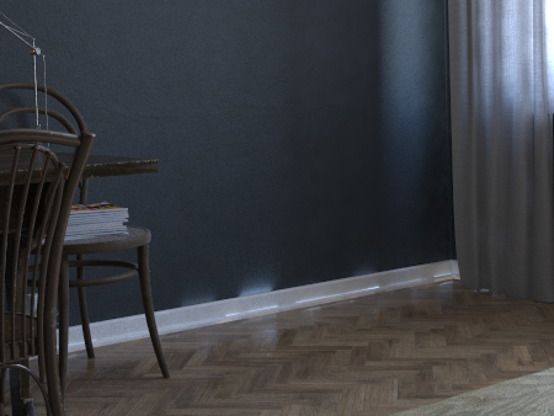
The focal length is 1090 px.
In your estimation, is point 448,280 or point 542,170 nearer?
point 542,170

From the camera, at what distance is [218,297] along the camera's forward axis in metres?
4.14

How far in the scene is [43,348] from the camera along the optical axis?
7.13 ft

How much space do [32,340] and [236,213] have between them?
205 cm

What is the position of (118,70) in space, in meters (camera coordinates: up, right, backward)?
(0.48, -0.55, -3.80)

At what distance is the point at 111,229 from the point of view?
325cm

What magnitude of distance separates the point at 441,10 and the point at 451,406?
3.82 meters

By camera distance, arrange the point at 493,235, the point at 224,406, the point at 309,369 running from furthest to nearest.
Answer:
the point at 493,235 → the point at 309,369 → the point at 224,406

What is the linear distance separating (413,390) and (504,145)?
1.58m

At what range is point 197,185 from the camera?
4043 mm

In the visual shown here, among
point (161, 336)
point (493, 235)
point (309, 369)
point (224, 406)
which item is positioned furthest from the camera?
point (493, 235)

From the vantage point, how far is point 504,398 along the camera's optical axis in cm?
116

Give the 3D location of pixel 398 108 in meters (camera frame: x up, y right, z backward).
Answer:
(0.42, 0.52, -4.65)

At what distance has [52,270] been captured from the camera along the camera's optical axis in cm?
214

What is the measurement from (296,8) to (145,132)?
840mm

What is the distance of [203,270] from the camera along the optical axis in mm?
4086

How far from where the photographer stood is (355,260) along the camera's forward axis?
456 cm

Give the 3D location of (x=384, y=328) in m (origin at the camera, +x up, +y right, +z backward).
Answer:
(-0.43, 0.39, -3.94)

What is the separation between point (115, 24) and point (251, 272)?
3.61 feet

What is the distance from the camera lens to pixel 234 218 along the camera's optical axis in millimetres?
4157

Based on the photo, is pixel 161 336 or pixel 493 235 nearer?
pixel 161 336

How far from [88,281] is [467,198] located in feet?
6.38
